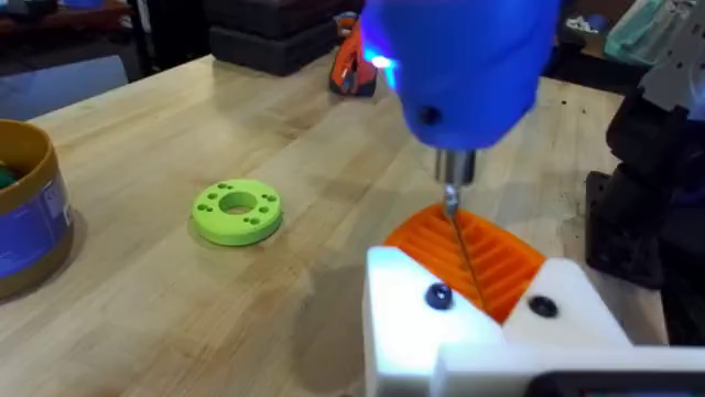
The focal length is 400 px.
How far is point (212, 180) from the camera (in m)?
0.47
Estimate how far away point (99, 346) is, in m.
0.30
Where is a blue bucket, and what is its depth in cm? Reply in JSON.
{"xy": [22, 221], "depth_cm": 29.3}
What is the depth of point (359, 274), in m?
0.38
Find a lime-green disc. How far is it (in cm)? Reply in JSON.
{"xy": [237, 210], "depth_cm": 42.9}
